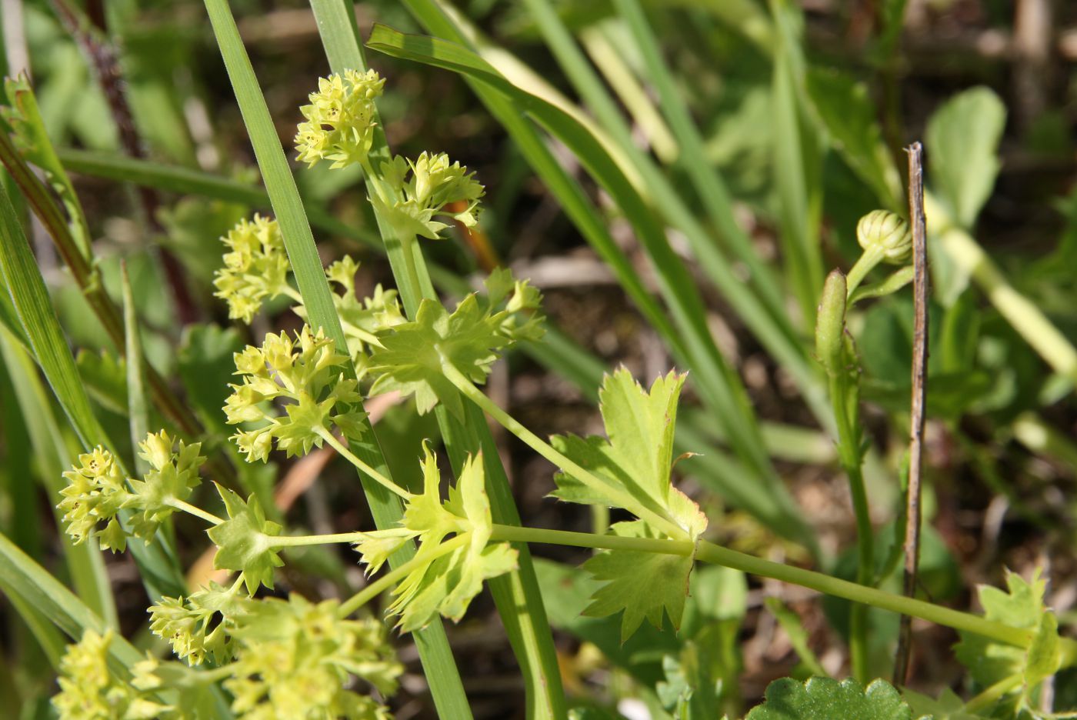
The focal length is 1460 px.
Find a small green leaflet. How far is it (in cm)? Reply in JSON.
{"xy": [638, 495], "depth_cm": 13.5}
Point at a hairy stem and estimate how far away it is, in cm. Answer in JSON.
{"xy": [861, 515], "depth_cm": 14.8}
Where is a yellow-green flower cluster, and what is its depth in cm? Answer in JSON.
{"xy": [296, 388], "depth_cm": 12.7}
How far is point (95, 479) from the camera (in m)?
0.130
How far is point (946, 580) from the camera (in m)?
0.185
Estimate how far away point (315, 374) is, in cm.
12.8
